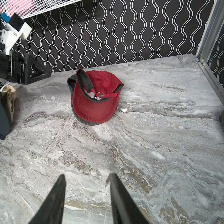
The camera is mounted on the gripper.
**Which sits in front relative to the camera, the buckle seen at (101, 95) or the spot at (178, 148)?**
The spot at (178, 148)

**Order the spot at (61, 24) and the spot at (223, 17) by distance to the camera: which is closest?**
The spot at (223, 17)

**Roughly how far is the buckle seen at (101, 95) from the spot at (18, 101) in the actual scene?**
19.3 inches

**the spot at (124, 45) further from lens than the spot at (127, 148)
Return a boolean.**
True

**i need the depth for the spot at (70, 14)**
22.1 inches

